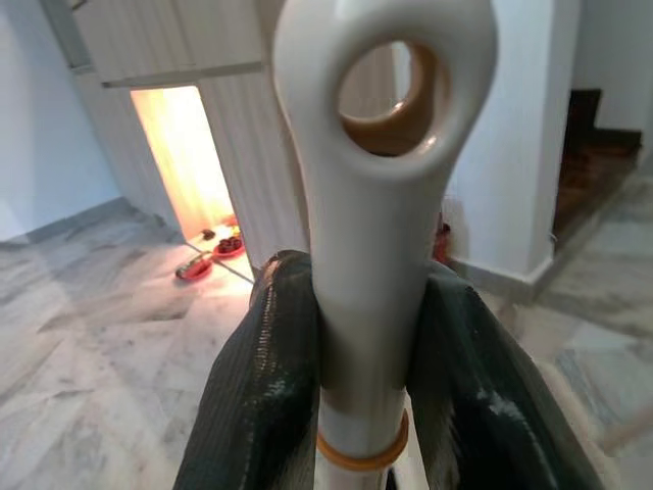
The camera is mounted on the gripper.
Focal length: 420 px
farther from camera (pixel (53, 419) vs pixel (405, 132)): Pixel (53, 419)
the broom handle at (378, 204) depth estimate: 6.0 centimeters
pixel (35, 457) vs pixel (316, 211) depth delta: 92.7 centimeters
